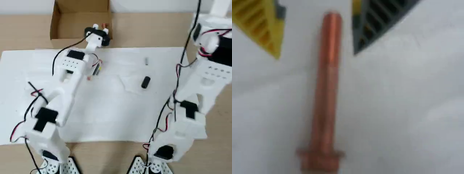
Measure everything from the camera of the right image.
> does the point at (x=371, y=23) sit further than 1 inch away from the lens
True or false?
True
